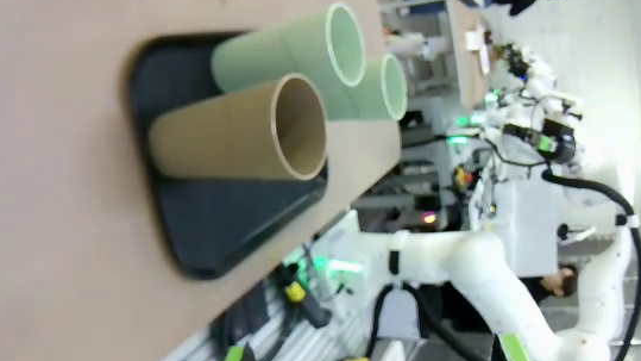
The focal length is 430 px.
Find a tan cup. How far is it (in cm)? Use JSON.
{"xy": [261, 131], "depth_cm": 31.4}
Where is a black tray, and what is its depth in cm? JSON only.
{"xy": [215, 221], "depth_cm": 47.5}
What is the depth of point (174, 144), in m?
0.369
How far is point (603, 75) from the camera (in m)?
4.399
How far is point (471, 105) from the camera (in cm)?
215.4
